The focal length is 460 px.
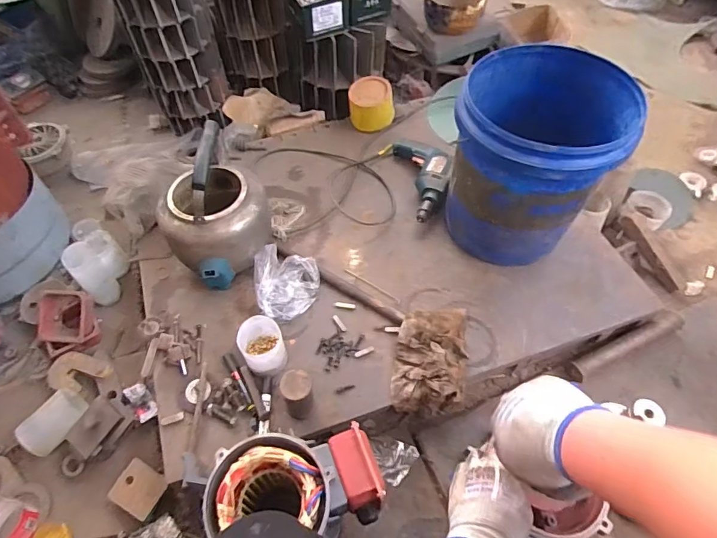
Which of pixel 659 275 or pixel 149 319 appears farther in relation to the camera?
pixel 659 275

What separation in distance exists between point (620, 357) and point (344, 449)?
0.605 meters

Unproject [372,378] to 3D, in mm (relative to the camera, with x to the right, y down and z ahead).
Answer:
(23, 198, 831)

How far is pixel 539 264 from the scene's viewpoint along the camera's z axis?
99.0 centimetres

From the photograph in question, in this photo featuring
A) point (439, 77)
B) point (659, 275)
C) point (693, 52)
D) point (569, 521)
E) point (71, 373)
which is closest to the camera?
point (569, 521)

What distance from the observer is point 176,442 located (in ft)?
2.456

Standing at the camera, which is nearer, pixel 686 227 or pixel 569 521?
pixel 569 521

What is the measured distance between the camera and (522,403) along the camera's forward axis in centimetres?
48.7

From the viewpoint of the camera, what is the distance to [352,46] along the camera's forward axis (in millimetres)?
1198

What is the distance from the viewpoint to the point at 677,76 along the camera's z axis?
1495 millimetres

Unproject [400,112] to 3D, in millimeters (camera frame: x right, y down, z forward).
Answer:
(112, -423, 1253)

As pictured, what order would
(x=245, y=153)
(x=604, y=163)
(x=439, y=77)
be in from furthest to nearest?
(x=439, y=77)
(x=245, y=153)
(x=604, y=163)

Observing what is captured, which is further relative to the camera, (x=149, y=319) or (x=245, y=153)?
(x=245, y=153)

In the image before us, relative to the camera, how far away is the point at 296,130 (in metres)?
1.216

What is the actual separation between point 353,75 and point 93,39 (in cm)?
98.9

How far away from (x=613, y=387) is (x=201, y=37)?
1234mm

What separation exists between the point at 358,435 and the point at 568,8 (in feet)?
5.657

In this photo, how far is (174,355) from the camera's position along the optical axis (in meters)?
0.815

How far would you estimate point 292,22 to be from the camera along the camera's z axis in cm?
123.5

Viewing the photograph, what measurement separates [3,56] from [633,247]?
2.040m

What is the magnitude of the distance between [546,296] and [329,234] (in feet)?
1.528

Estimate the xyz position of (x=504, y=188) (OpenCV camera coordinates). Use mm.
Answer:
(245, -136, 794)

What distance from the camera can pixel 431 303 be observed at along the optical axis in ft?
2.990
